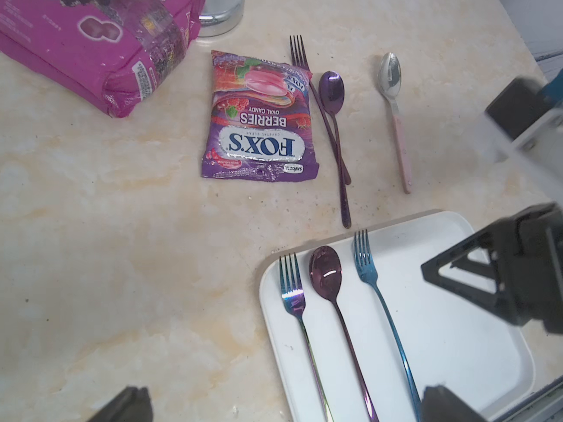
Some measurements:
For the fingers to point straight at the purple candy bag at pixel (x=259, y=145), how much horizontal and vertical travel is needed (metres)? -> left: 0.014 and up: 0.017
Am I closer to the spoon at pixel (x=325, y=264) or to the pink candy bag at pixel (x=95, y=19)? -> spoon
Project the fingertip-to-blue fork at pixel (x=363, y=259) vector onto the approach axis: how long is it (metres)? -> 0.215
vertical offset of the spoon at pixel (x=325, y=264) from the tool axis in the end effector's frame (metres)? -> down: 0.081
